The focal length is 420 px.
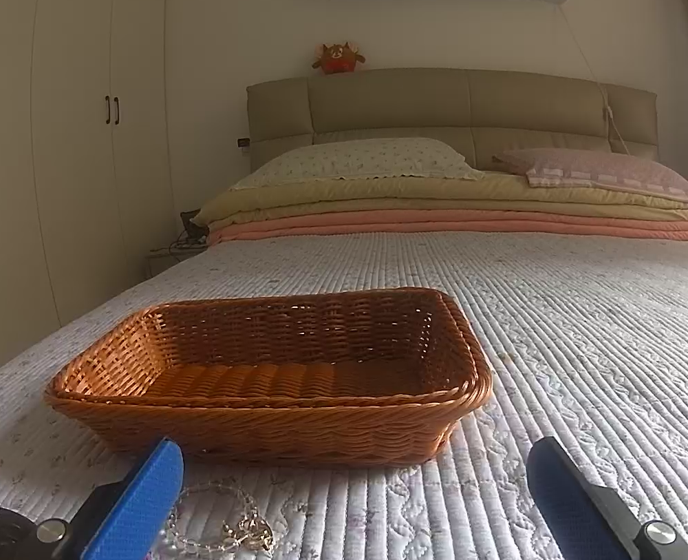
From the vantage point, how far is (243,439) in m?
0.228

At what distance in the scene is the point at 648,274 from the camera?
66.7 centimetres

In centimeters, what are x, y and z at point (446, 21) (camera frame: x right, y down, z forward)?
(45.4, -121.7, 167.0)

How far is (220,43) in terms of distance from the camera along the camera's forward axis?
1837mm

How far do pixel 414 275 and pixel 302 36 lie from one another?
5.303 ft

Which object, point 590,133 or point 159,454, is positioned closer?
point 159,454

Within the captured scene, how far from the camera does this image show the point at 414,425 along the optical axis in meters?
0.205

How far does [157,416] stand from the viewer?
20.7cm

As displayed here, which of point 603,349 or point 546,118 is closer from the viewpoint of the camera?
point 603,349

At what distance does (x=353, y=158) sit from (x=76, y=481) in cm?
116.8

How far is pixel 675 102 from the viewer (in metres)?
1.534

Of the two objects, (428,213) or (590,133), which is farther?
(590,133)

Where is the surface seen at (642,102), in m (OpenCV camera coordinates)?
(1.364, -0.874, 1.490)

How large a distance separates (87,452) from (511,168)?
4.596 ft

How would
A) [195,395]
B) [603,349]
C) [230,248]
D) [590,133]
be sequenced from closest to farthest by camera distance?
[195,395]
[603,349]
[230,248]
[590,133]

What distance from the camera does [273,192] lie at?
1.230 m

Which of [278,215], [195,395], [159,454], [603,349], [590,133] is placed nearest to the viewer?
[159,454]

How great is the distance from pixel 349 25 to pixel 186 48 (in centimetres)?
84.0

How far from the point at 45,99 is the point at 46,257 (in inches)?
22.47

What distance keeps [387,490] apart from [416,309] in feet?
0.574

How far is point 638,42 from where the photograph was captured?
59.08 inches

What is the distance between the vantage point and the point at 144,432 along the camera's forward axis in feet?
0.749

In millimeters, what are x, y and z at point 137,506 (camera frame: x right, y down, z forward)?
(-45, 47, 74)
